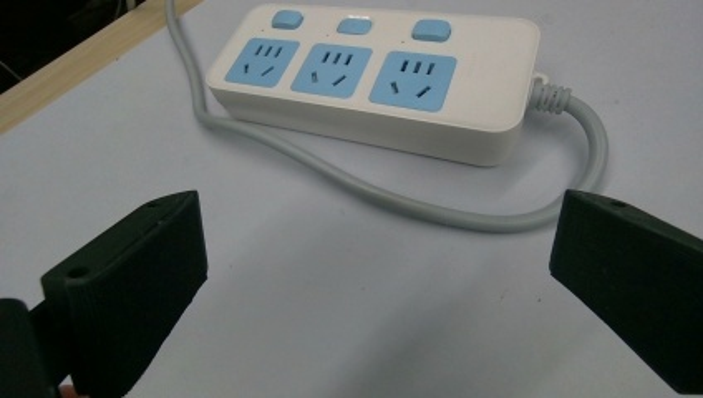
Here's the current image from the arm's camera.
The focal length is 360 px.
(1) What is the distance between the power strip near (489, 92) and the spot at pixel (314, 160), measured point to point? No need to be exact.
Solution: Roughly 9 centimetres.
(2) how far away is the desk near (332, 315) from the spot at pixel (30, 146)
No need to be exact.
Solution: Approximately 25 centimetres.
(3) Is the power strip near (489, 92) more remote from the camera than the spot at pixel (30, 146)? Reply YES or NO.
Solution: NO
(4) Give the depth of the spot at pixel (617, 75) relative to the camera. No need to be exact.
Solution: Roughly 18 centimetres from the viewpoint.
(5) Depth estimate for the desk near (332, 315), please. No need to be exact.
Solution: Approximately 16 centimetres.
(6) Does the spot at pixel (498, 335) fall at a range of less than 10 centimetres from the camera? Reply YES or NO.
Solution: NO
